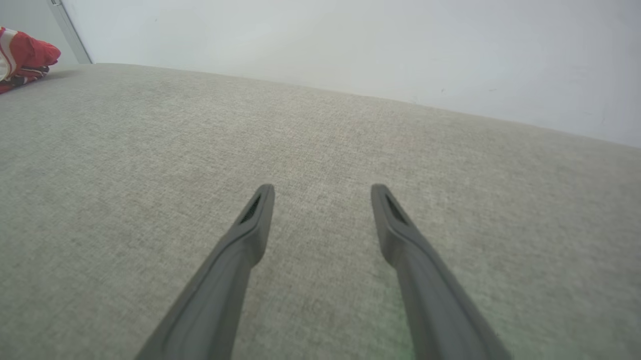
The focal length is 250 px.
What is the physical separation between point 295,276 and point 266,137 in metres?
0.113

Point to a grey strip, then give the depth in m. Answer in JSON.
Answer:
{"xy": [70, 32], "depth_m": 0.625}

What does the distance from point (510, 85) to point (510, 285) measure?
38.7 centimetres

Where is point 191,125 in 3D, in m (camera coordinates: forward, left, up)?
(0.196, 0.103, 0.043)

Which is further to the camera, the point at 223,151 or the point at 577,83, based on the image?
the point at 577,83

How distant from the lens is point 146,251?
0.348ft

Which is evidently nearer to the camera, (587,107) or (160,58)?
(587,107)

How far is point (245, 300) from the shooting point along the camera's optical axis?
9.0cm

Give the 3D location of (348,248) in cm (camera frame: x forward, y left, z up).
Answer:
(10.8, -1.3, -3.1)

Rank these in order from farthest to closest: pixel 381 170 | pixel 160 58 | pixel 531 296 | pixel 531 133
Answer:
pixel 160 58
pixel 531 133
pixel 381 170
pixel 531 296

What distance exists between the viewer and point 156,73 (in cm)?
34.1

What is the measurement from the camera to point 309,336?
81mm

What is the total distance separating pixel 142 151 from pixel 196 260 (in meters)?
0.109

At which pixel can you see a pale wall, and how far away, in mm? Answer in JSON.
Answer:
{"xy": [350, 45], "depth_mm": 412}

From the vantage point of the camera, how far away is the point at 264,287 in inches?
3.71

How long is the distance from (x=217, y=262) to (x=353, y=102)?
0.209m

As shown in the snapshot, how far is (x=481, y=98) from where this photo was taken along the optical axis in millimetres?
384

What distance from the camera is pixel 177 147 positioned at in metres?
0.169

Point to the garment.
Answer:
[22,57]

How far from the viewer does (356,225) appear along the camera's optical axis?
11.7cm
